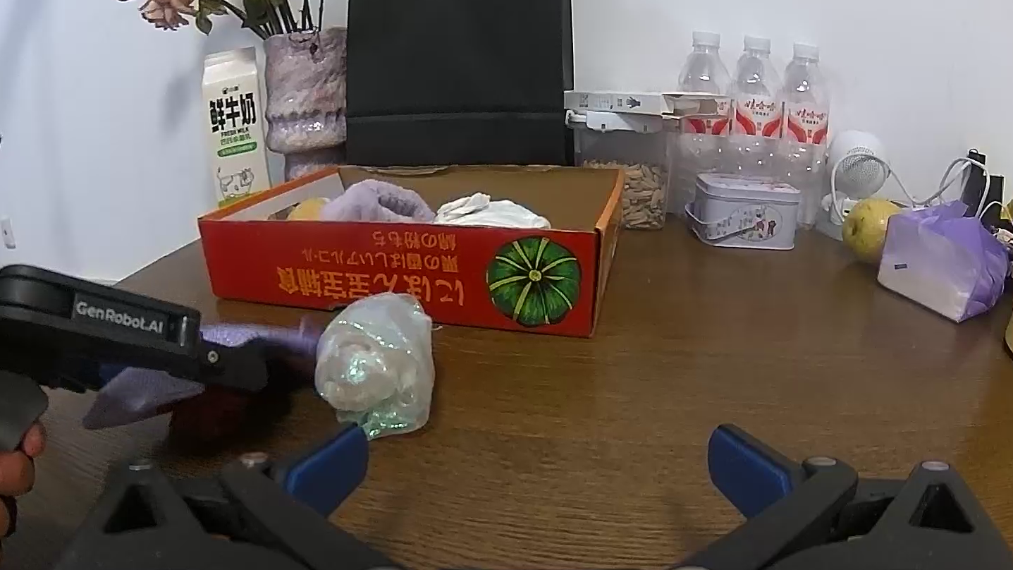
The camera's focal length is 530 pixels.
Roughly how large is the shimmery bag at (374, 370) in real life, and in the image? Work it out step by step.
Real span ≈ 6.5 cm
Endpoints: (369, 297), (379, 436)
Apparent span = √((379 − 369)² + (436 − 297)²) = 139 px
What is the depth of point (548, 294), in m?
0.320
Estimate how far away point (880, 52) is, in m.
0.504
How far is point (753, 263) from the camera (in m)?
0.457
